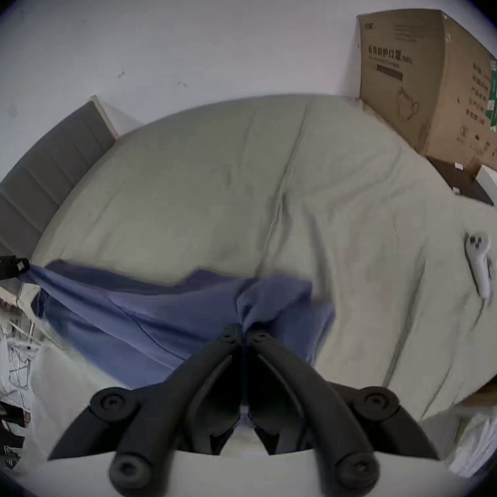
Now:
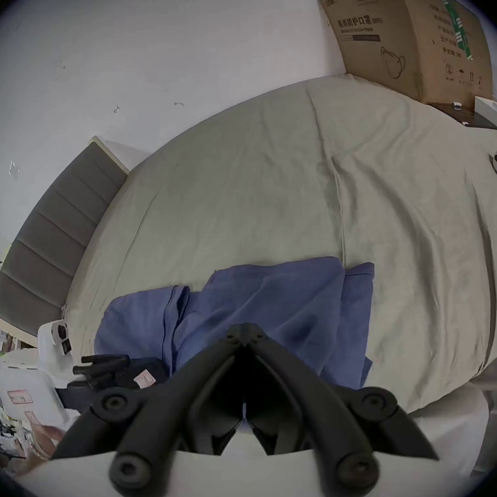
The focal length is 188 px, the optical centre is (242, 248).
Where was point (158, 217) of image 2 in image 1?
[123, 202]
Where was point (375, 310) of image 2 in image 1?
hidden
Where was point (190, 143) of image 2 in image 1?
[178, 129]
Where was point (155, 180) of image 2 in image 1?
[134, 159]
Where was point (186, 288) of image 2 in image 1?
[124, 281]
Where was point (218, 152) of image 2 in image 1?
[194, 150]
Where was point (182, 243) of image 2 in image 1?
[132, 237]
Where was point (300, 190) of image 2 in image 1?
[240, 220]
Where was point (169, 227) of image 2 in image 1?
[128, 217]
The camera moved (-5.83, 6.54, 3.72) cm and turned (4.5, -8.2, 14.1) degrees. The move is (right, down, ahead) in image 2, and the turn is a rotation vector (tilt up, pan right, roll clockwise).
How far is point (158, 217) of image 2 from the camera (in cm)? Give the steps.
Same point in image 1: (123, 202)
Lens distortion: too large to triangulate
Estimated depth ≈ 44.2 cm
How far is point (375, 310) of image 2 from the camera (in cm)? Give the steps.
Same point in image 1: hidden, so can't triangulate
Estimated depth ≈ 15.1 cm
